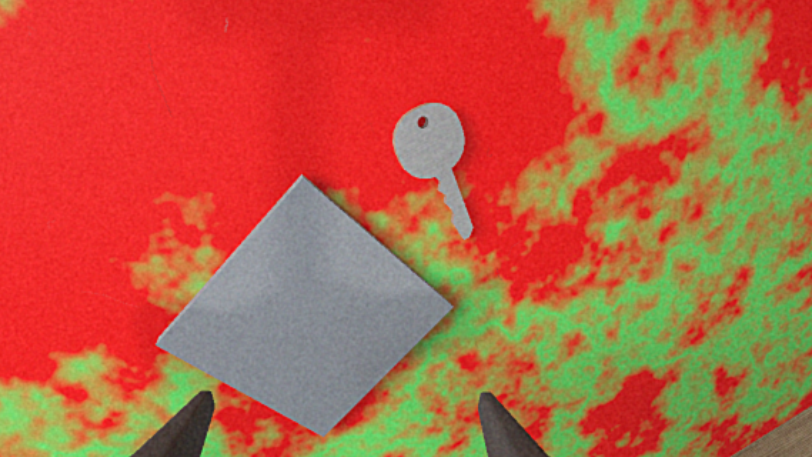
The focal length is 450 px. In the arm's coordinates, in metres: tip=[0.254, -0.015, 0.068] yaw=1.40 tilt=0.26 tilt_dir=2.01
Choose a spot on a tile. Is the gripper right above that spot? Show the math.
Tile: at (306, 312)
Going straight down, the gripper lands at: (326, 316)
Error right in the image ≈ -0.008 m
Error up in the image ≈ 0.003 m
Image right, in the arm's axes = (cos(yaw), sin(yaw)) = (cos(1.40), sin(1.40)) = (0.170, 0.985)
Image up, in the arm's axes = (-sin(yaw), cos(yaw)) = (-0.985, 0.170)
Move = error right × image right + error up × image up = -0.008 × (0.170, 0.985) + 0.003 × (-0.985, 0.170) = (-0.004, -0.007) m
Target = tip + move = (0.254, -0.015) + (-0.004, -0.007) = (0.250, -0.022) m
Distance to move = √((-0.004)² + (-0.007)²) = 0.008 m
Lined up (within 0.02 m)? 0.008 < 0.02, so yes
